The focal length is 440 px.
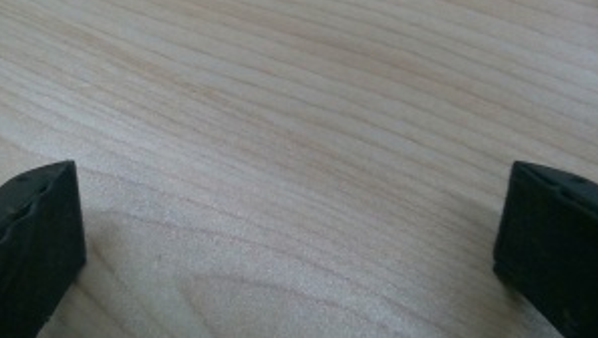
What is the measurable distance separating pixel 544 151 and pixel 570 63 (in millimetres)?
32

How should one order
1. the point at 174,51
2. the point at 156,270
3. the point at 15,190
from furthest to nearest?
the point at 174,51 > the point at 156,270 > the point at 15,190

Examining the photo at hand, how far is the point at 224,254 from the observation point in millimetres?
97

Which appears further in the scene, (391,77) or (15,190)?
(391,77)

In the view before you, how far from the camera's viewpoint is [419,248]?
0.333ft

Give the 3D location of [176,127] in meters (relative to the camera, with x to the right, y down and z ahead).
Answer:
(-0.031, -0.011, 0.109)

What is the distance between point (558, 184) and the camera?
76mm

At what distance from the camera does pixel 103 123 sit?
0.11 metres

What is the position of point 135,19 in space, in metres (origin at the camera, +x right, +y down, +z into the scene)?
(-0.048, -0.044, 0.123)

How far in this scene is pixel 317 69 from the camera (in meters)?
0.12

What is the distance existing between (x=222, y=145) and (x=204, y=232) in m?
0.02

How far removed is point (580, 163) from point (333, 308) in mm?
71

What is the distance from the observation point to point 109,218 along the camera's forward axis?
98 mm

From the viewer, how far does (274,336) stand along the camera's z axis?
0.298 ft

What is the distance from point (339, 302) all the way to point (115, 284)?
48 mm

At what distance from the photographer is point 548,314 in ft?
0.26

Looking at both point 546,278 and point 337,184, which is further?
point 337,184

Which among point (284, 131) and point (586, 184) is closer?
point (586, 184)

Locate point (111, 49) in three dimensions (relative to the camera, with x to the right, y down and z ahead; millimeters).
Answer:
(-53, -34, 118)

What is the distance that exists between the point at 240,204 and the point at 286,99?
0.03m

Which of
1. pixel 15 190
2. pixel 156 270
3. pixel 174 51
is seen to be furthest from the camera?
pixel 174 51

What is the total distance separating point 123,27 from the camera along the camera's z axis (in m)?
0.12

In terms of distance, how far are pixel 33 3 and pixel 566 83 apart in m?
0.15
